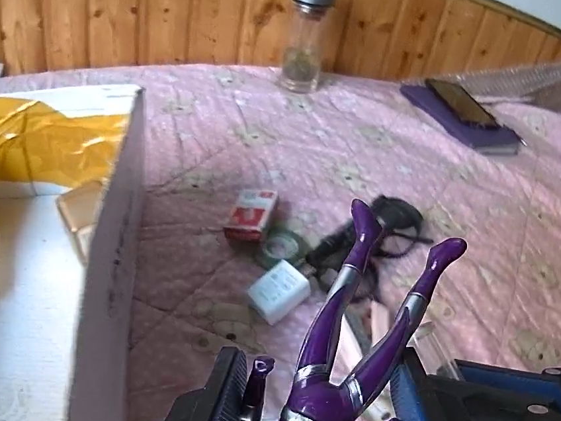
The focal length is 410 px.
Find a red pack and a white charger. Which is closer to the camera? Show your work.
Red pack: pixel (253, 213), depth ≈ 36.7 cm
White charger: pixel (279, 290), depth ≈ 30.9 cm
Comparison: 30.9 < 36.7
Closer: white charger
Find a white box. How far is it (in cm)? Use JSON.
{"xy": [109, 277], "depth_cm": 21.1}
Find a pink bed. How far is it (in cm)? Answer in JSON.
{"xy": [552, 224], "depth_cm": 50.2}
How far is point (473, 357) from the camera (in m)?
0.32
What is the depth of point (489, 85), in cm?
76.8
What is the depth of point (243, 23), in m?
0.62
